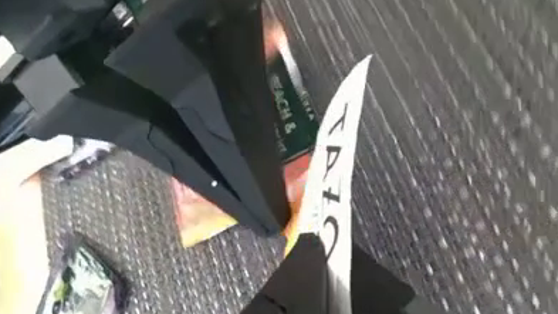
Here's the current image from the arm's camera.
The estimated depth of point (50, 53) from the camera is 5 inches.
From where the picture was taken, point (381, 12) is about 6 inches away.
How much farther point (118, 223) is than point (446, 22) from the camera: 3 inches.
